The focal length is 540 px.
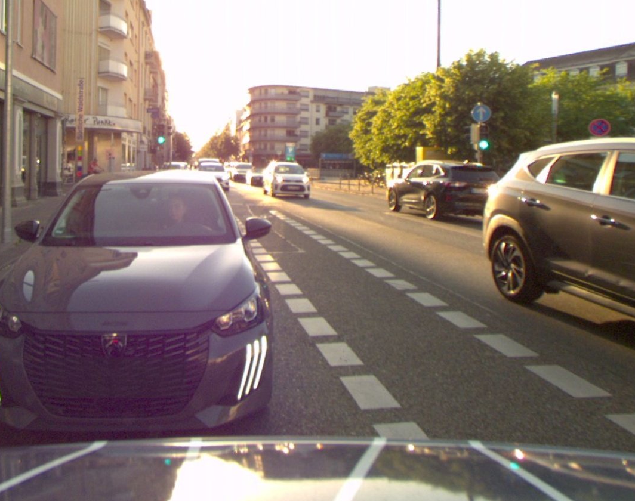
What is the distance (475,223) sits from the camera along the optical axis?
54.9 ft

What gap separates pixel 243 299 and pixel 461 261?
677cm

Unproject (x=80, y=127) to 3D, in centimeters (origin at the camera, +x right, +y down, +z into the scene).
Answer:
(-1365, -689, 2865)

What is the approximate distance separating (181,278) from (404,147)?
112 feet

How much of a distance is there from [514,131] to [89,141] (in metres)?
26.6

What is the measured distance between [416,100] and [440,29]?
3.95m

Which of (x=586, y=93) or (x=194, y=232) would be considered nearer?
(x=194, y=232)

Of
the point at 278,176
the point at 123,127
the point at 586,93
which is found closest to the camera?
the point at 278,176

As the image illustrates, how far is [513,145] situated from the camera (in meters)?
28.0

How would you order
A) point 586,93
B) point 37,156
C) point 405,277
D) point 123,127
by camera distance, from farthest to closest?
point 586,93, point 123,127, point 37,156, point 405,277

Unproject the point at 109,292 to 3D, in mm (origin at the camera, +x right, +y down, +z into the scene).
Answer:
(-1205, 252, 3018)

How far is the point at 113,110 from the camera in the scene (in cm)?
3442

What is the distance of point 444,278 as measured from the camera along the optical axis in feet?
26.7

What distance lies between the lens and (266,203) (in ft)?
66.2

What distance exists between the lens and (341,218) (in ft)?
51.1

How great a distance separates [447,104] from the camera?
2877cm

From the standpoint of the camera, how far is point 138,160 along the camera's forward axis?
165 ft

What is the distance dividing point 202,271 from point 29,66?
1507cm

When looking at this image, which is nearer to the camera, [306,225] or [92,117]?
[306,225]

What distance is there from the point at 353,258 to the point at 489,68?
21.6 m

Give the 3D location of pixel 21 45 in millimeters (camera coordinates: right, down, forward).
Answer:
(-8809, -6051, 14154)

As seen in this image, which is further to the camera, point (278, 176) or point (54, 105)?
point (278, 176)

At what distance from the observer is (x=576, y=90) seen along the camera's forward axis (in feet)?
232
